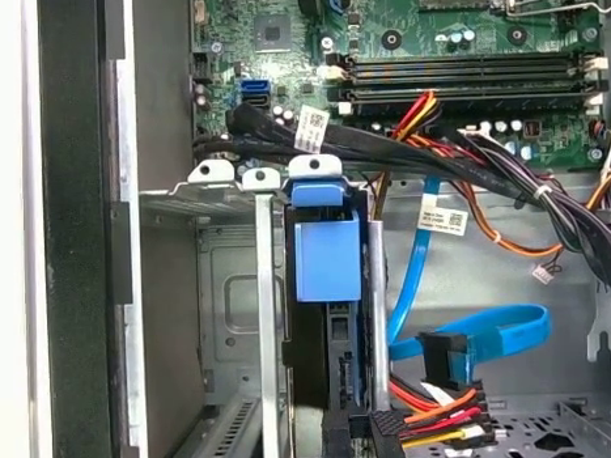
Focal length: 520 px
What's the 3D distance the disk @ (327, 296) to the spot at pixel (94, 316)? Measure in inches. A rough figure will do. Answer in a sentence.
In the real scene, the disk @ (327, 296) and the spot at pixel (94, 316) are separated by 3 inches, point to point.

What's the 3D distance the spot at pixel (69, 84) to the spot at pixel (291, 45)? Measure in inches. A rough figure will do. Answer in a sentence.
In the real scene, the spot at pixel (69, 84) and the spot at pixel (291, 45) are separated by 7 inches, point to point.

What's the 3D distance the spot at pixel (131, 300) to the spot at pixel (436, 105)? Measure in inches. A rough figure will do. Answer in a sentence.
In the real scene, the spot at pixel (131, 300) and the spot at pixel (436, 105) are separated by 7 inches, point to point.

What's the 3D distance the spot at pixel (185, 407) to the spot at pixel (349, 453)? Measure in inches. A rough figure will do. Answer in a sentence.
In the real scene, the spot at pixel (185, 407) and the spot at pixel (349, 453) are separated by 6 inches, point to point.

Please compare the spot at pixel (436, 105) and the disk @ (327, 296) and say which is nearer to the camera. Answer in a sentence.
Of the disk @ (327, 296) and the spot at pixel (436, 105), the one nearer the lens is the disk @ (327, 296).

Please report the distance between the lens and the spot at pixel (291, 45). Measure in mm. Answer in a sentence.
Looking through the camera, the spot at pixel (291, 45) is about 313 millimetres away.

